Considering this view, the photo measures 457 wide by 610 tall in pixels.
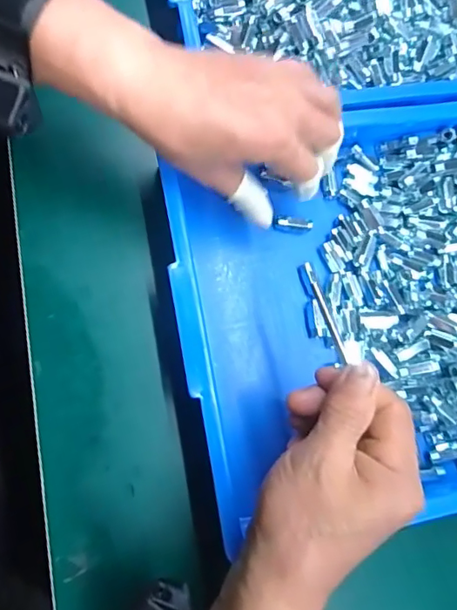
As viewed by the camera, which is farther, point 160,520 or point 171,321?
point 171,321

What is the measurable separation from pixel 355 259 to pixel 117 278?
0.597ft

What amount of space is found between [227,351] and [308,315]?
6.8 centimetres

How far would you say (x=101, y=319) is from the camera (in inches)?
14.60

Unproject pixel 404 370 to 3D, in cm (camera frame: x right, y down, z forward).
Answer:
(12.4, 4.6, 38.5)

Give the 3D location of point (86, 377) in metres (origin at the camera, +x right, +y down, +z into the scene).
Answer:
(-0.101, 0.051, 0.364)

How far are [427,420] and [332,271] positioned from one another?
0.405ft

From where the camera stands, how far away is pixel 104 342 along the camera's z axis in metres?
0.370

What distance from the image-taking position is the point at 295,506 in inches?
10.77

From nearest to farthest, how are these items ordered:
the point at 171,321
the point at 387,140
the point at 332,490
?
the point at 332,490 < the point at 171,321 < the point at 387,140

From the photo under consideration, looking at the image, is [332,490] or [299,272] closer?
[332,490]

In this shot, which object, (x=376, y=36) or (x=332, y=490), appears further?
(x=376, y=36)

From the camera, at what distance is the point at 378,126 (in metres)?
0.404

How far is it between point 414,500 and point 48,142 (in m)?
0.337

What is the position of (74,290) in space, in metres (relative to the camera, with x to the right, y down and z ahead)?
(-0.112, -0.011, 0.369)

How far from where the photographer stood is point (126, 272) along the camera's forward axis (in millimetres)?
383

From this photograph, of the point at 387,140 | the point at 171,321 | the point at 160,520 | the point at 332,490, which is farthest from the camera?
the point at 387,140

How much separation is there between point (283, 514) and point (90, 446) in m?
0.145

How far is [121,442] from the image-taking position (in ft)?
1.177

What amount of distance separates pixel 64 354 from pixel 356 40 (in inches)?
12.82

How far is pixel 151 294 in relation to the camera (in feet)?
1.269

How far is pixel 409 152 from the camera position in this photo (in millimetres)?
422

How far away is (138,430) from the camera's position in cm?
36.3
